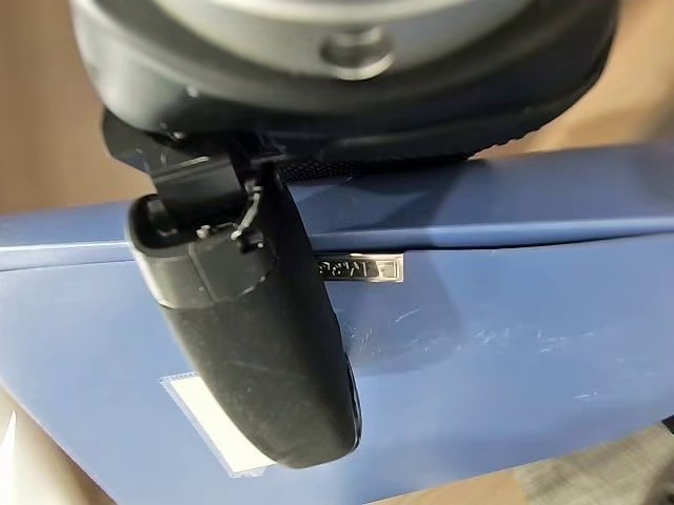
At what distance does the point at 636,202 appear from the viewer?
0.096 meters

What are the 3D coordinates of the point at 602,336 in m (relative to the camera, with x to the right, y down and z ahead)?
(0.100, 0.027, 0.119)

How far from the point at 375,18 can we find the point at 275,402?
7.2 centimetres

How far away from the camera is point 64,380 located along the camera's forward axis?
0.122 metres

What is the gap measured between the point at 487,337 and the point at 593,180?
6.1 centimetres

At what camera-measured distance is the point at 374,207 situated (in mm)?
100

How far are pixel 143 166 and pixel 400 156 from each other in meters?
0.050

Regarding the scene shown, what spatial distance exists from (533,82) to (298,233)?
1.91 inches

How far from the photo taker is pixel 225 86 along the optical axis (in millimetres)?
45

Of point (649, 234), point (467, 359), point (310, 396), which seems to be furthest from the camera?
point (467, 359)

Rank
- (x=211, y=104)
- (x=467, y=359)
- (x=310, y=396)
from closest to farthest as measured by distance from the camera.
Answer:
(x=211, y=104)
(x=310, y=396)
(x=467, y=359)

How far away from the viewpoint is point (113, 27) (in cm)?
4.0

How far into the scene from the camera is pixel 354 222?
9.6 centimetres

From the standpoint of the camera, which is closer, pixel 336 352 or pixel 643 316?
pixel 336 352

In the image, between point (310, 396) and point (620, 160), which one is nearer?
point (310, 396)

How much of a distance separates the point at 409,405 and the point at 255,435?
85 mm

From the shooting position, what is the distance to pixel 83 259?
98 millimetres

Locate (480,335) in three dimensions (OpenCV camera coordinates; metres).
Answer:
(0.053, 0.026, 0.117)

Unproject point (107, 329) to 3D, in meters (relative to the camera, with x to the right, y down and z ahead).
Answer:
(-0.075, 0.022, 0.107)

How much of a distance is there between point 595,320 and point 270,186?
0.123 m

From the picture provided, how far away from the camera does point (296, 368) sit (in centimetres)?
6.9

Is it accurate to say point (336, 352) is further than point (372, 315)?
No

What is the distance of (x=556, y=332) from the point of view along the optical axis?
118mm
